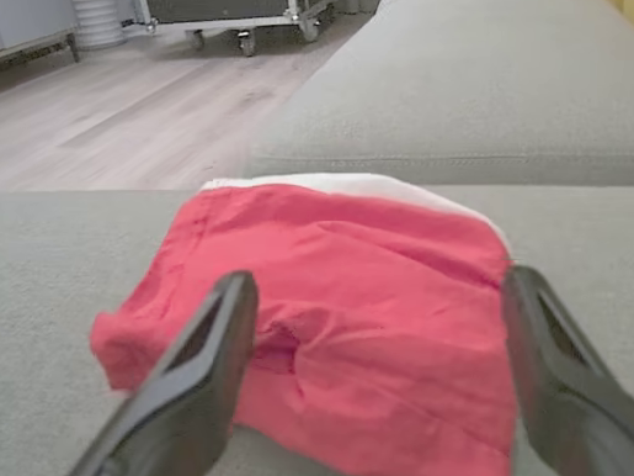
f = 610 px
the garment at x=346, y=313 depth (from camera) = 20.6 centimetres
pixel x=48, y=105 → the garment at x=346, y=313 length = 247.3 centimetres
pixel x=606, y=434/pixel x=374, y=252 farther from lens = Pixel x=374, y=252
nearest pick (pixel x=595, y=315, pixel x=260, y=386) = Pixel x=260, y=386
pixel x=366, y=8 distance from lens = 363.7 centimetres
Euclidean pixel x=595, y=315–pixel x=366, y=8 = 364.5 centimetres
